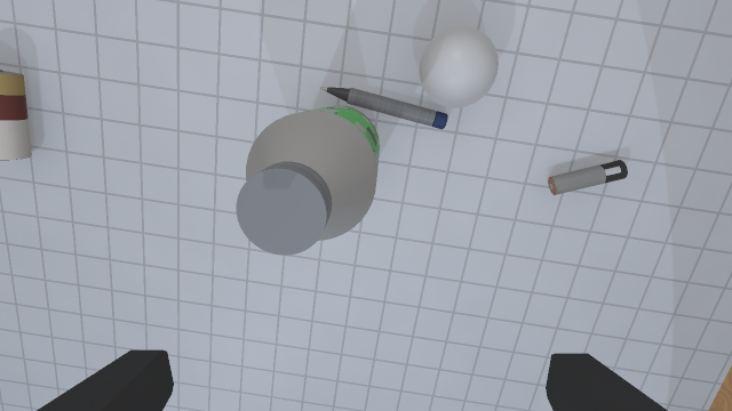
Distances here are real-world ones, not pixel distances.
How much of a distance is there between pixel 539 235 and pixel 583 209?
0.125ft

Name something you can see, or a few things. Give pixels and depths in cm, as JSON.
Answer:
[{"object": "bottle", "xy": [297, 192], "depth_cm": 11.9}, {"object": "ball", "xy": [459, 66], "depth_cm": 21.7}, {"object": "battery", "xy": [588, 177], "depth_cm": 26.7}, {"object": "marker", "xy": [390, 106], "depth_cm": 26.1}]

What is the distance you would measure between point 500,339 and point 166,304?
0.30m

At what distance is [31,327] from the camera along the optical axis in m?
0.34

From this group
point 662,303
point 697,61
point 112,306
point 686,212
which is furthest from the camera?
point 112,306

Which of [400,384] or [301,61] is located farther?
[400,384]

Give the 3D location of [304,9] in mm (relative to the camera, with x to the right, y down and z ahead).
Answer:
(-42, -136, 257)

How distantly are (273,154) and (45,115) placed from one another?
0.26 metres

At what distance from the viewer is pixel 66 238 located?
316 mm

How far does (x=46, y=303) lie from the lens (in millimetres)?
335

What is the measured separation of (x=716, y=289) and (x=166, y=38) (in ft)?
1.54

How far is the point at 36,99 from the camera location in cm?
28.4

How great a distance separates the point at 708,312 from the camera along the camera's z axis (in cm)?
30.7

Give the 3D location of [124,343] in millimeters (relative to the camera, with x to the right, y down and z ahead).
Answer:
(-224, 128, 344)

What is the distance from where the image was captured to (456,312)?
0.32 metres

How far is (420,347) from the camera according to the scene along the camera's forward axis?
0.33 metres

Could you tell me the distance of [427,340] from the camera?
0.33 m

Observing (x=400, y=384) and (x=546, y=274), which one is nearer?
(x=546, y=274)
